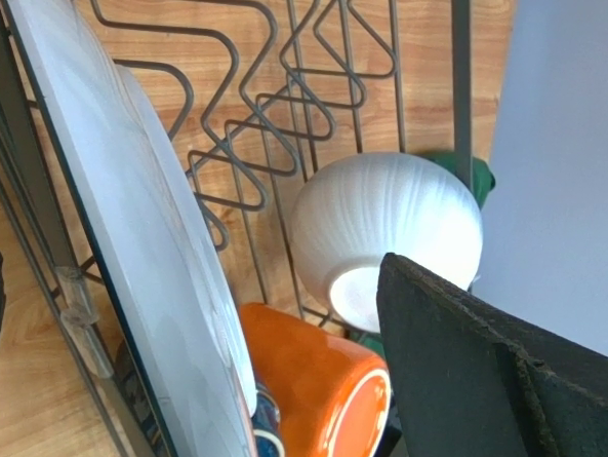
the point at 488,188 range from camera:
75.1 cm
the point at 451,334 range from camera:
11.1 cm
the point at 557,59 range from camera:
83.6 cm
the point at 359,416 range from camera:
36.4 cm
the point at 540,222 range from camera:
88.2 cm
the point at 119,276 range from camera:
10.6 cm
